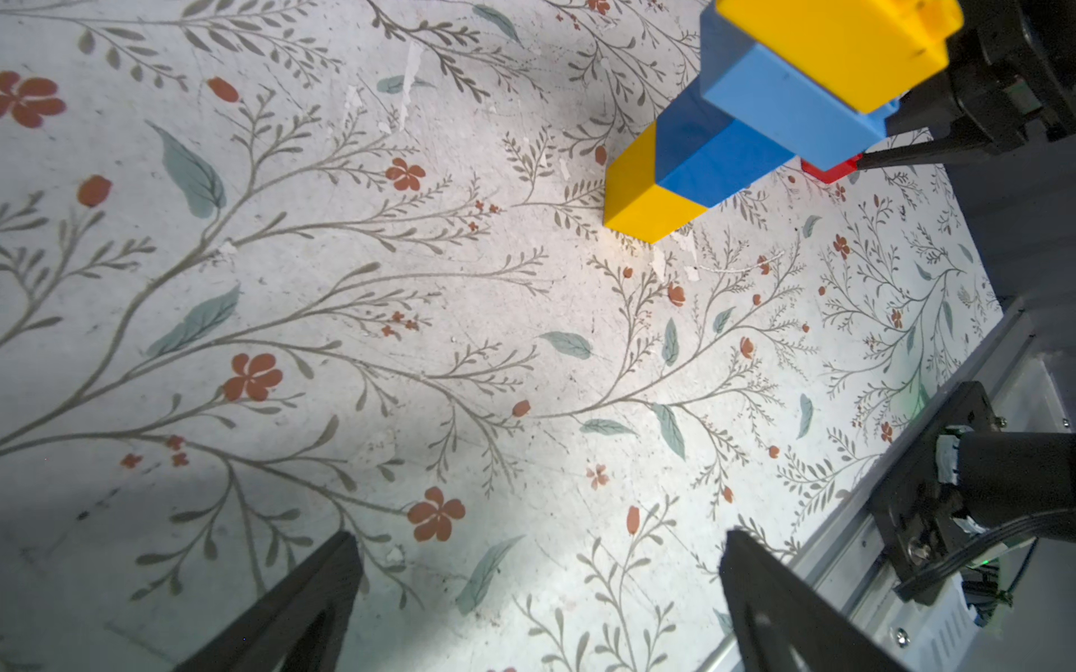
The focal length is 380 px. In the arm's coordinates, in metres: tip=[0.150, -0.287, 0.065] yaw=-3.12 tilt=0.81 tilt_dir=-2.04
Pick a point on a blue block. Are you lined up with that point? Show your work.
Blue block: pixel (752, 85)
Going straight down, the gripper lands at: (475, 510)
Gap right in the image ≈ 0.054 m
Gap up in the image ≈ 0.120 m
Image right, in the arm's axes = (cos(yaw), sin(yaw)) = (cos(-3.12), sin(-3.12)) = (-1.000, -0.022)
Image up, in the arm's axes = (-sin(yaw), cos(yaw)) = (0.022, -1.000)
Move = gap right × image right + gap up × image up = 0.054 × (-1.000, -0.022) + 0.120 × (0.022, -1.000) = (-0.051, -0.121) m
Target = tip + move = (0.150, -0.287) + (-0.051, -0.121) = (0.099, -0.408) m
Length of the move = √((-0.051)² + (-0.121)²) = 0.131 m
Lined up (within 0.02 m)? 0.131 ≥ 0.02, so no
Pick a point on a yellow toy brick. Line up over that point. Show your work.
Yellow toy brick: pixel (648, 211)
Going straight down, the gripper lands at: (475, 510)
Gap right in the image ≈ 0.073 m
Gap up in the image ≈ 0.120 m
Image right, in the arm's axes = (cos(yaw), sin(yaw)) = (cos(-3.12), sin(-3.12)) = (-1.000, -0.022)
Image up, in the arm's axes = (-sin(yaw), cos(yaw)) = (0.022, -1.000)
Move = gap right × image right + gap up × image up = 0.073 × (-1.000, -0.022) + 0.120 × (0.022, -1.000) = (-0.070, -0.122) m
Target = tip + move = (0.150, -0.287) + (-0.070, -0.122) = (0.080, -0.409) m
Length of the move = √((-0.070)² + (-0.122)²) = 0.141 m
Already lined up (within 0.02 m)? 0.141 ≥ 0.02, so no
